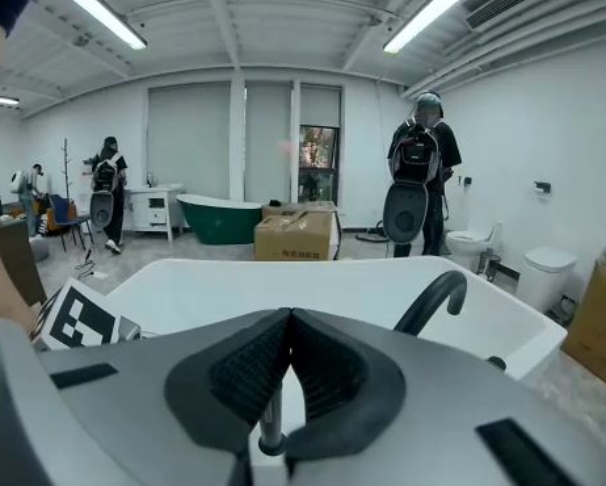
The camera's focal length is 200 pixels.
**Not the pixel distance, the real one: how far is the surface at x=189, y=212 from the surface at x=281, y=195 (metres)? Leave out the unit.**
1.4

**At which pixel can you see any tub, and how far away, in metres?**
x=312, y=287, 0.9 m

